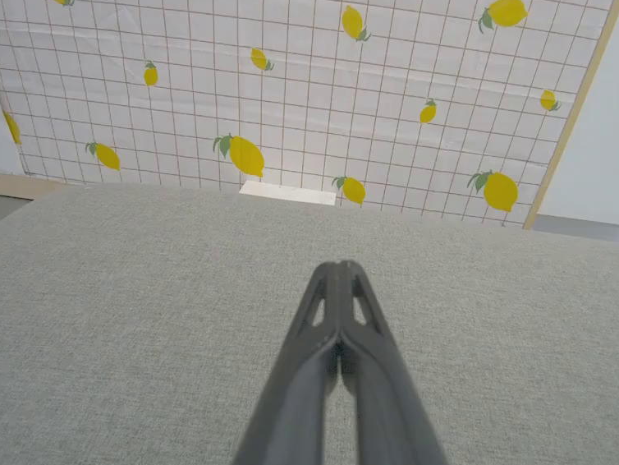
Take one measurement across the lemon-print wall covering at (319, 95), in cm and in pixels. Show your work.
True size ≈ 127.2 cm
Endpoints: (0, 95), (576, 95)
Size in pixels = 576 − 0 = 576 px
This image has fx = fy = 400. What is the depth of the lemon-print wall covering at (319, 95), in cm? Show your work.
Distance = focal length × true size / size in pixels = 400 × 127.2 / 576 = 88.3 cm
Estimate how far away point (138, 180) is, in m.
1.008
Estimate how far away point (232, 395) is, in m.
0.221
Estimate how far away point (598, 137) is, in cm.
101.7
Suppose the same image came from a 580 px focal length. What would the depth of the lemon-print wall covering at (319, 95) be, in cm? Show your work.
Distance = focal length × true size / size in pixels = 580 × 127.2 / 576 = 128.1 cm
